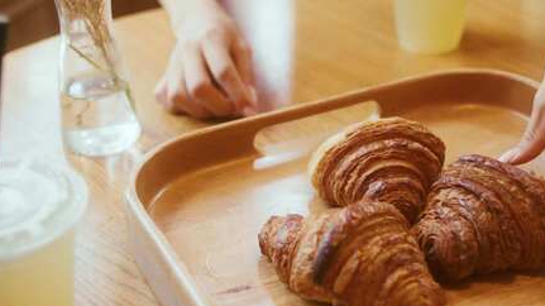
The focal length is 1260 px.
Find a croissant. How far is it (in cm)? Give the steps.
Pixel: (354, 261)
Endpoints: (261, 232), (443, 291)
Apparent size = sqrt((443 - 261)^2 + (291 - 232)^2) = 191 px
Actual size: about 13.0 cm
Distance from the camera = focal length * actual size / apparent size = 1260 * 13.0 / 191 = 85.8 cm
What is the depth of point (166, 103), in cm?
115.9
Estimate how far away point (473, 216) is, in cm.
90.7
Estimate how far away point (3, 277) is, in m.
0.775
